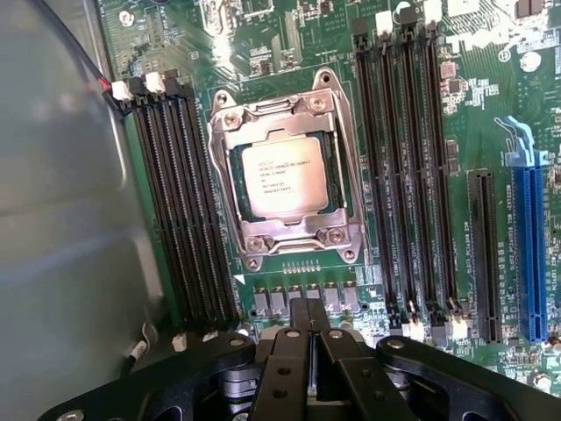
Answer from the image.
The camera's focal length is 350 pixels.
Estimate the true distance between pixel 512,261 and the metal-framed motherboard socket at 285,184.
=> 0.125m.
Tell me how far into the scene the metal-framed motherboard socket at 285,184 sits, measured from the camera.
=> 0.185m.
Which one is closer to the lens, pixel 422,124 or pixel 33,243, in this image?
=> Pixel 33,243.
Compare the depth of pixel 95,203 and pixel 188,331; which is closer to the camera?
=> Pixel 95,203.
